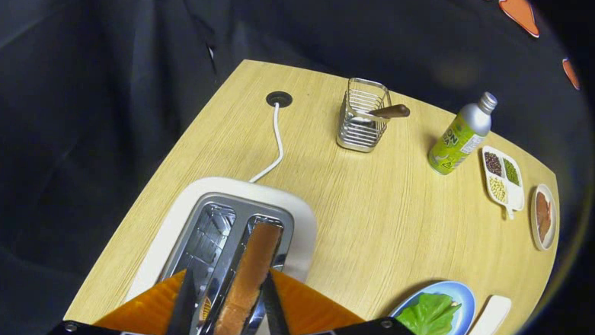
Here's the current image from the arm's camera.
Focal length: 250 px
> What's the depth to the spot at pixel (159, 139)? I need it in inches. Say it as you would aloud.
thirty-two inches
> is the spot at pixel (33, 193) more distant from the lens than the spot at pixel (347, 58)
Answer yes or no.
no
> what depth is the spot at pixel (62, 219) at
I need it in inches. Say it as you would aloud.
seventeen inches
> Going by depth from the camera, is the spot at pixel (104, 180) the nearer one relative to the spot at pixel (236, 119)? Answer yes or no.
no
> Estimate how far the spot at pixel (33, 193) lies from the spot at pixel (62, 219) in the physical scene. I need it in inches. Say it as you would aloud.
five inches
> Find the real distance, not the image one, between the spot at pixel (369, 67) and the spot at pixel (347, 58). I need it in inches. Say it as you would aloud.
three inches
